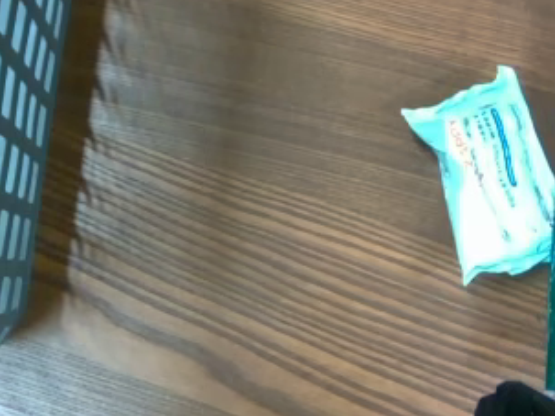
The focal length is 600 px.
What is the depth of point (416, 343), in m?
0.384
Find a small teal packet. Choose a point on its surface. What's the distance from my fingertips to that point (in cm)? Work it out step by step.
Where the fingertips would meet: at (198, 414), depth ≈ 9.5 cm
Small teal packet: at (478, 131), depth ≈ 36.0 cm
Forward = object depth − fingertip depth = 36.0 − 9.5 = 26.5 cm
Right of the fingertips ≈ 16.8 cm
Down from the fingertips ≈ -7.8 cm
Straight-line distance = √(forward² + right² + down²) = √(26.5² + 16.8² + (-7.8)²) = 32.3 cm
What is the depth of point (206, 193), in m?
0.415
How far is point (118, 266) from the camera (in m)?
0.415
